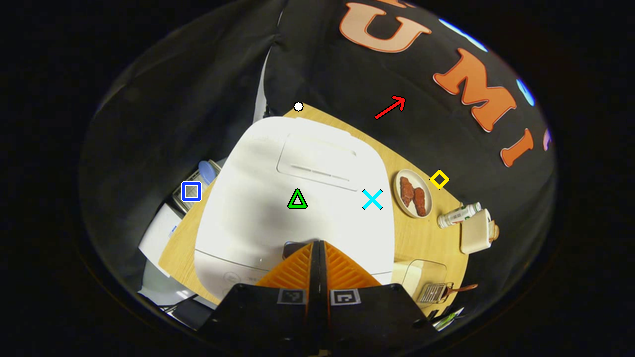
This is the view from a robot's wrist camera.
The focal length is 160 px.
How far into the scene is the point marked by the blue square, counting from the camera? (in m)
0.844
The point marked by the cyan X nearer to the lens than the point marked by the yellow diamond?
yes
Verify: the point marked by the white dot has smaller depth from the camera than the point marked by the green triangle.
no
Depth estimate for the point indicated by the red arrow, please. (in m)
0.508
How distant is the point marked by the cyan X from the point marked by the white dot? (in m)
0.572
